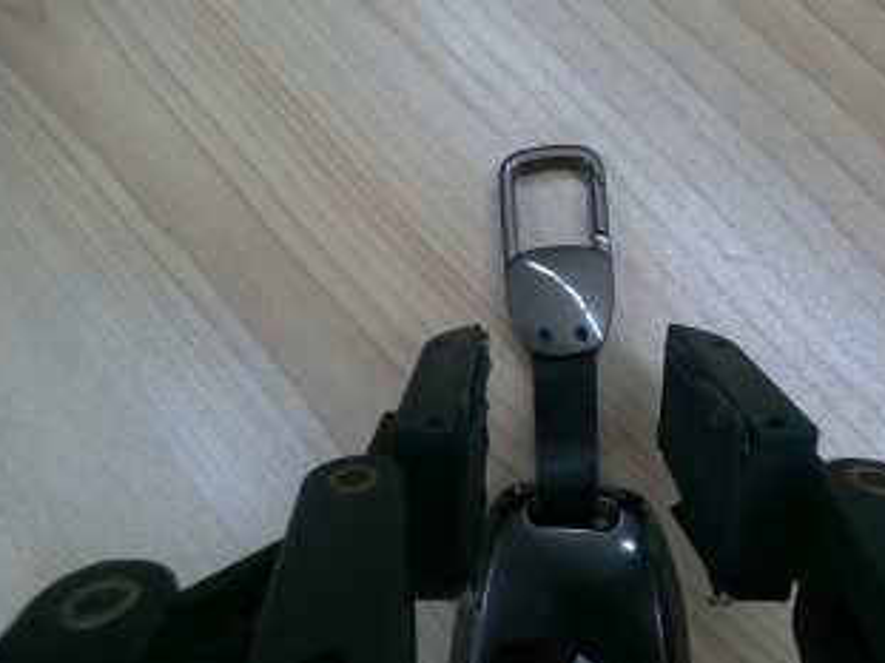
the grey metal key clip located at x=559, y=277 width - 21 millimetres.
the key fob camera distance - 101 millimetres.
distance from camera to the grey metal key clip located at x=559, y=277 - 117 millimetres.
